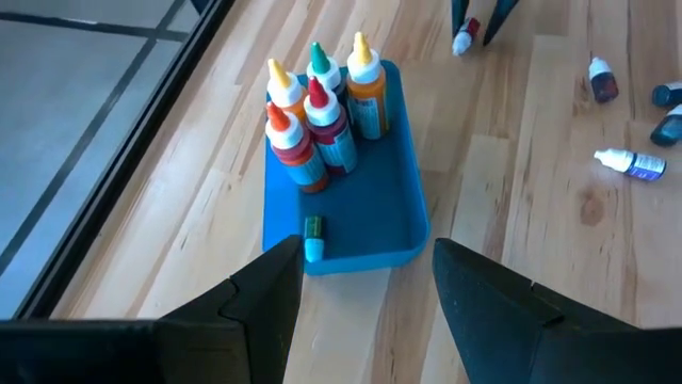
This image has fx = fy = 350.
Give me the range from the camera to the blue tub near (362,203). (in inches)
~13.1 in
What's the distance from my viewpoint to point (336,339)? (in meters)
~0.289 m
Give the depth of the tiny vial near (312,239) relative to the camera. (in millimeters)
~310 mm
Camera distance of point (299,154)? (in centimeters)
~28.7 cm
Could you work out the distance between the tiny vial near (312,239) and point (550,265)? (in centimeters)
~20.1 cm
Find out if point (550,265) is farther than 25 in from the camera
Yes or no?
no
